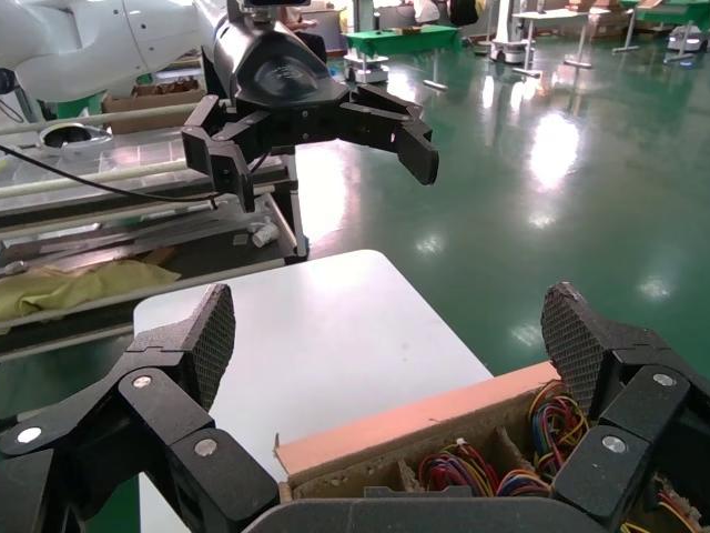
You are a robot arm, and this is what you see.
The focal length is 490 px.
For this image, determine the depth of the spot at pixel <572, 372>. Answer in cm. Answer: ~12.6 centimeters
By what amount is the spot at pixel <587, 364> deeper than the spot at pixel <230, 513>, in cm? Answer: ~5.0 centimeters
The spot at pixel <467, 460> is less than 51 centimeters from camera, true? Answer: Yes
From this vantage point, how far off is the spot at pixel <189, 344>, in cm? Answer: ~11.5 centimeters
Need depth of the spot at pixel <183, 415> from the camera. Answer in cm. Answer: ~8.8 centimeters
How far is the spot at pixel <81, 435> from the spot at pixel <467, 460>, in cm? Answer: ~36.3 centimeters
